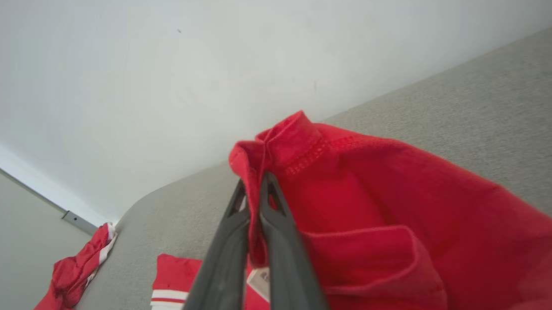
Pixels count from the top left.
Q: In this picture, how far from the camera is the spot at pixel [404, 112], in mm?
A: 303 mm
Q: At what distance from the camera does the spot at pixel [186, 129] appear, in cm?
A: 66 cm
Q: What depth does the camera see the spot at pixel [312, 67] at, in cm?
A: 49 cm
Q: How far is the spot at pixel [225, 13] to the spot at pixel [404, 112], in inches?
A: 14 in
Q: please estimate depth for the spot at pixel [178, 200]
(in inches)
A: 19 in
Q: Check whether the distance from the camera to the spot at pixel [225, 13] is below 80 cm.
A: yep
